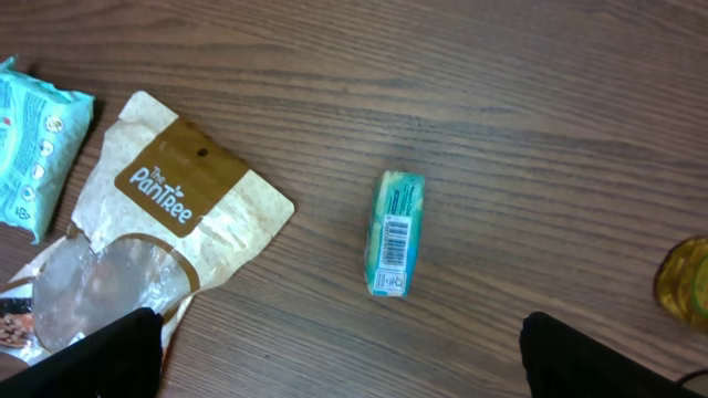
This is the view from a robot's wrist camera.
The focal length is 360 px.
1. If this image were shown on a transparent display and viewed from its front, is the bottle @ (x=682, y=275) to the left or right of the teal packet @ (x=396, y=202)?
Right
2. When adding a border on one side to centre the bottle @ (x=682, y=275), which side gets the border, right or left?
Right
